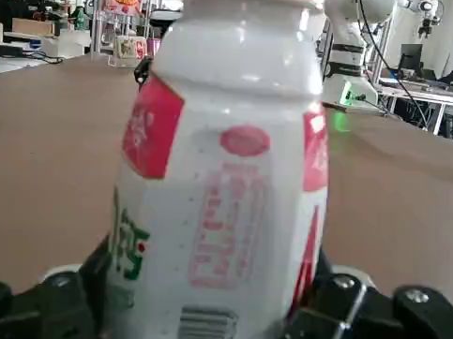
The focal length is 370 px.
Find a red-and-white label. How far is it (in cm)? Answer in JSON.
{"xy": [150, 131], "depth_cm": 8.8}
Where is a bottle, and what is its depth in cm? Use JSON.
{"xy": [223, 181], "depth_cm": 8.5}
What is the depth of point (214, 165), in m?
0.085
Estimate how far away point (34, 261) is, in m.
0.250
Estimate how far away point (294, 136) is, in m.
0.089
